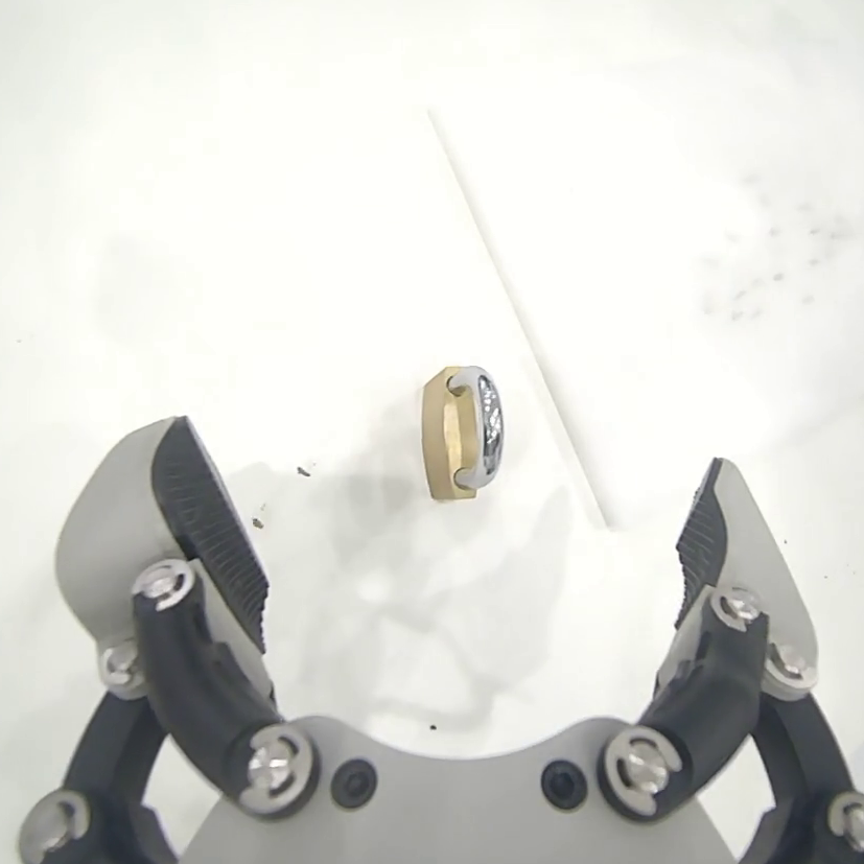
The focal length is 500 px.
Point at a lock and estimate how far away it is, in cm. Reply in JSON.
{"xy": [459, 434], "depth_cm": 17.3}
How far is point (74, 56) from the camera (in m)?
0.171
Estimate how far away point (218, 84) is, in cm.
18.5
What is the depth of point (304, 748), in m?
0.060
